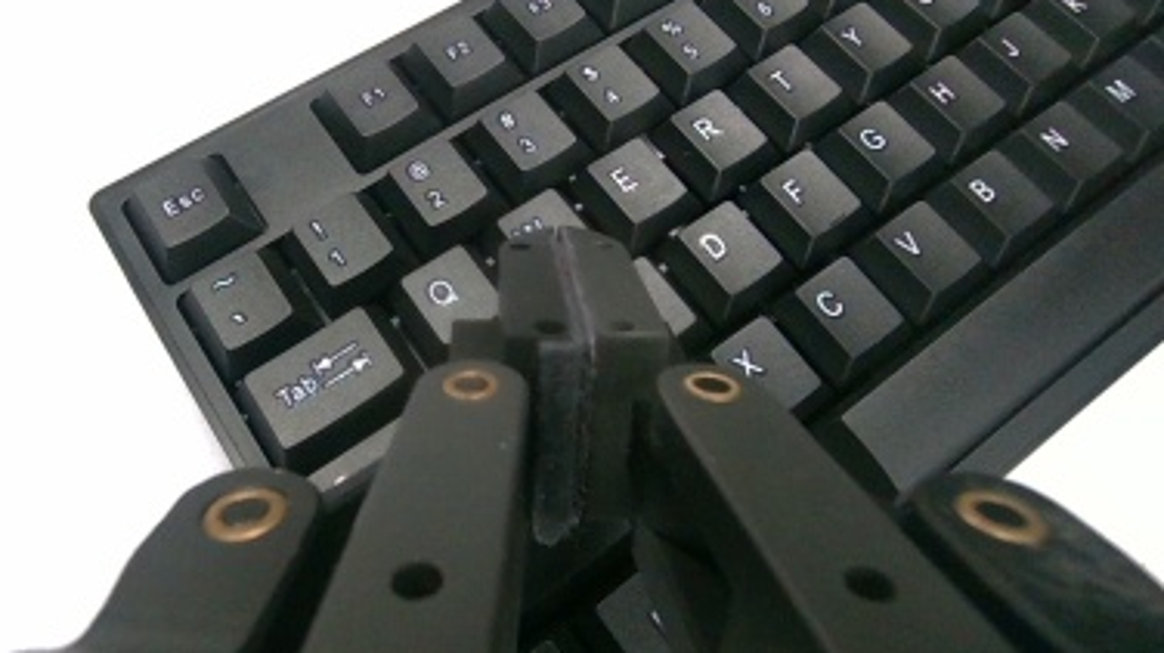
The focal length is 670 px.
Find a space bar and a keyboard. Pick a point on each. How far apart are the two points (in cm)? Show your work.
Space bar: at (911, 428), depth ≈ 10.3 cm
Keyboard: at (855, 150), depth ≈ 11.8 cm
Difference across the image ≈ 4.8 cm
Depth difference = 11.8 - 10.3 = 1.5 cm
Total distance = √(difference across the image² + depth difference²) = √(4.8² + 1.5²) = 5.0 cm
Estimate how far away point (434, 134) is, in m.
0.123
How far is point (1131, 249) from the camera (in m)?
0.115
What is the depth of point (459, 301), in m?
0.107
